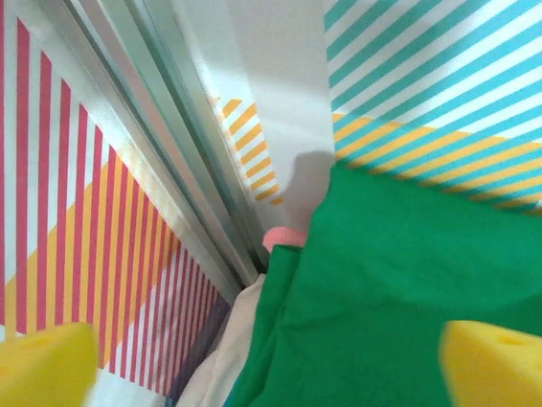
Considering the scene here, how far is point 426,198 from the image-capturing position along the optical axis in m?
0.170

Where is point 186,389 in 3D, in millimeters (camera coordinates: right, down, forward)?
(-60, 132, 265)

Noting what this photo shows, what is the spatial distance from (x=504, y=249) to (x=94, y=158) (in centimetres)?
18.4

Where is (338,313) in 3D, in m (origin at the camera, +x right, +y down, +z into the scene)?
(0.032, 0.052, 0.180)

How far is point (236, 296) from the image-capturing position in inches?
11.86

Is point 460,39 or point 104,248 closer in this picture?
point 460,39

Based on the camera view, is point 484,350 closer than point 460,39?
Yes

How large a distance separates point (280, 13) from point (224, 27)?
0.086 ft

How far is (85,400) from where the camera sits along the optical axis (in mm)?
90

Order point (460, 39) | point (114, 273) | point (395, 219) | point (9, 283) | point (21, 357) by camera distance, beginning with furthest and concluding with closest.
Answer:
point (114, 273)
point (395, 219)
point (9, 283)
point (460, 39)
point (21, 357)

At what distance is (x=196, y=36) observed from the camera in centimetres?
15.7

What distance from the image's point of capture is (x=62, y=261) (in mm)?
165

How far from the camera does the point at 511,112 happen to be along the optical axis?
129 millimetres

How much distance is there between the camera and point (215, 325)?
0.314 m

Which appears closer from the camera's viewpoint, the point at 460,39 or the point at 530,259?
the point at 460,39

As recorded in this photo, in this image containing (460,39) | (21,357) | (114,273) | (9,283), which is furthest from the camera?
(114,273)

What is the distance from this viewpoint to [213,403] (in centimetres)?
22.2

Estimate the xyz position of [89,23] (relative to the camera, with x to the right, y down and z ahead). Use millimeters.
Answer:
(-68, -68, 138)

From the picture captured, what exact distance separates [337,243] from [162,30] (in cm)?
12.1

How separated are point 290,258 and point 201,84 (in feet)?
0.335

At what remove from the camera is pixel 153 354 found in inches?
9.63

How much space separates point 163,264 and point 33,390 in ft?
0.539

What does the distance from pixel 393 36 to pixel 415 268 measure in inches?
4.01
